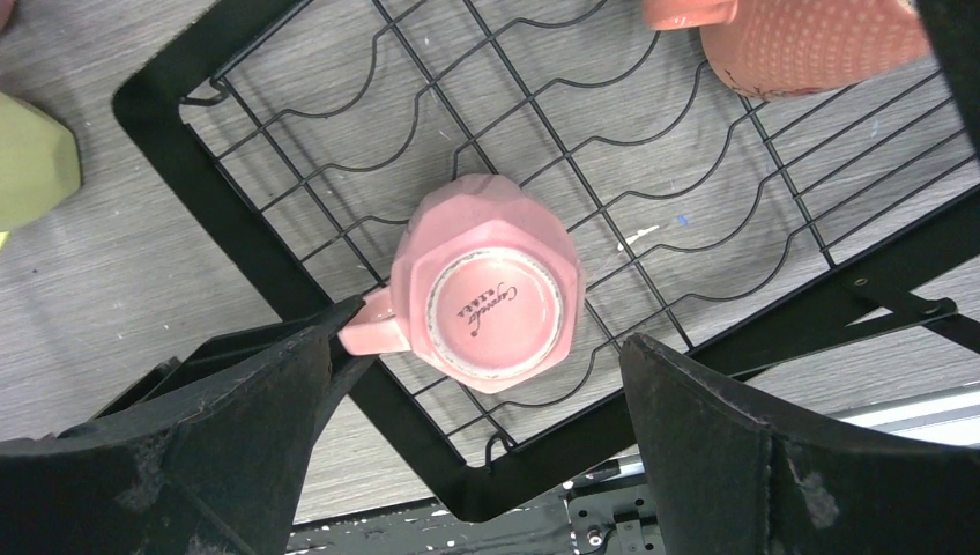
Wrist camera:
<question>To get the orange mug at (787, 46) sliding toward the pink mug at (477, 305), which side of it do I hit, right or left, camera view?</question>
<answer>Right.</answer>
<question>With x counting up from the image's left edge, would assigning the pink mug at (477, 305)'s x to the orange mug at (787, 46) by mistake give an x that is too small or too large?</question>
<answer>Too small.</answer>
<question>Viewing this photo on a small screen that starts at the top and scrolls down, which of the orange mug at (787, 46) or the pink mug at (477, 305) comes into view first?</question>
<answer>The orange mug.</answer>
